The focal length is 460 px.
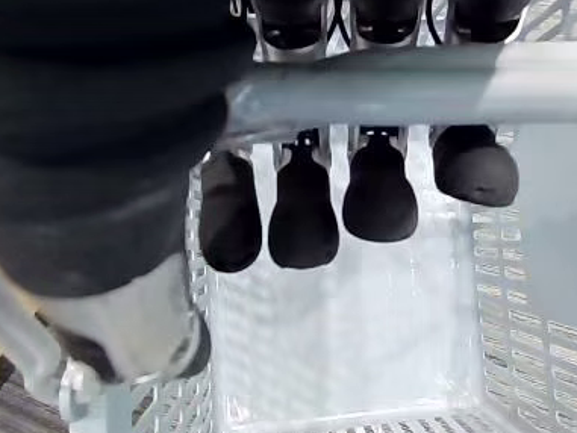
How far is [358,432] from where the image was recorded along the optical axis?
12.61 inches

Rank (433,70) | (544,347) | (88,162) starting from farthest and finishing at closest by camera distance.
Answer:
(544,347), (433,70), (88,162)

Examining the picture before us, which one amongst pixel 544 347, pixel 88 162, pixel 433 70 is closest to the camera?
pixel 88 162

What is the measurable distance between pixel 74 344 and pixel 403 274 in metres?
0.299

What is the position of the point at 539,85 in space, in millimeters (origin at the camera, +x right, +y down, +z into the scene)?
(47, -25, 83)

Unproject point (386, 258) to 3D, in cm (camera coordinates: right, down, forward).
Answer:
(7.6, 3.2, 35.1)

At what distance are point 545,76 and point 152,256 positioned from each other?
0.077 meters

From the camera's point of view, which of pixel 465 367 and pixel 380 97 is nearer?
pixel 380 97

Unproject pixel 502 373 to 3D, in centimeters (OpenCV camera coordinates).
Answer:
(14.7, 10.8, 31.6)

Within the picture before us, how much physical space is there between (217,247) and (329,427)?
254 millimetres

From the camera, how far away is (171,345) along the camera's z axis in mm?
90

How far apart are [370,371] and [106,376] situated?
0.289 meters

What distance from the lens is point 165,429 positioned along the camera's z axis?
0.681 ft

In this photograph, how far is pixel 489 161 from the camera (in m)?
0.108

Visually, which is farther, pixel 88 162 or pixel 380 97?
pixel 380 97

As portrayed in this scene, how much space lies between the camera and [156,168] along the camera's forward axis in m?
0.061

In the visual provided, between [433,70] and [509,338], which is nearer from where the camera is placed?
[433,70]

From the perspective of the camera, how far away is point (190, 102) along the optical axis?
5.8 centimetres

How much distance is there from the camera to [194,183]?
222 millimetres

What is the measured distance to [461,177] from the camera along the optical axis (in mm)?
111

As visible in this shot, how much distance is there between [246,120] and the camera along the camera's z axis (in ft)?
0.278
